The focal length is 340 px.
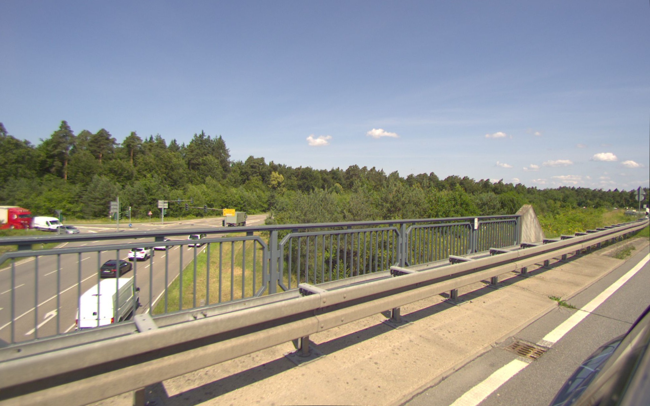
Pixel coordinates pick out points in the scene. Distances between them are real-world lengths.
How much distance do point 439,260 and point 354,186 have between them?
33.4 metres

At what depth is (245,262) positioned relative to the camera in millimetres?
44855

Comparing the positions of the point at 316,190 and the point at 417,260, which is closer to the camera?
the point at 417,260

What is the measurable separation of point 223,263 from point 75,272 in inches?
631

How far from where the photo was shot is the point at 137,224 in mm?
77109

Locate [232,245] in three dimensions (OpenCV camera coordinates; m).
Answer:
(-15.65, 7.91, 59.65)

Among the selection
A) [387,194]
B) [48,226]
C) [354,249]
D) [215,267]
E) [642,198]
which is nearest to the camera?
[354,249]

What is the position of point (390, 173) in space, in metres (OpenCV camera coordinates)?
(8.58, -3.07, 40.99)

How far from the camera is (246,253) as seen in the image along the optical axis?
51.3 metres

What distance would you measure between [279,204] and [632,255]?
186ft

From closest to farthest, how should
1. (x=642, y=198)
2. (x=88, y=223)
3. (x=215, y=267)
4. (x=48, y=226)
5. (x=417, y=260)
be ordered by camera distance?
(x=417, y=260) < (x=642, y=198) < (x=215, y=267) < (x=48, y=226) < (x=88, y=223)

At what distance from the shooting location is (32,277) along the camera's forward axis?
3102 centimetres

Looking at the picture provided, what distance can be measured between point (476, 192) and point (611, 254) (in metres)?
61.8

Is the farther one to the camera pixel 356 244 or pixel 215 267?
pixel 215 267

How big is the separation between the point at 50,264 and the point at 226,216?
40.8m

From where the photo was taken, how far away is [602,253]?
9.12 m

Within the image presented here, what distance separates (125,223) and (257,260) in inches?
1988

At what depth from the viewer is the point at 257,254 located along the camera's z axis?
50.8 meters

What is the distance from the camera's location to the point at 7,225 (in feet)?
203

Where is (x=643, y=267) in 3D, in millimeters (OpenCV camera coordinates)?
(7532, 1536, 7849)

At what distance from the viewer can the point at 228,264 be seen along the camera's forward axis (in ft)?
144

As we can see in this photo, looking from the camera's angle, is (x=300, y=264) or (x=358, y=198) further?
(x=300, y=264)

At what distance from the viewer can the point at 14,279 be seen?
30.0 meters
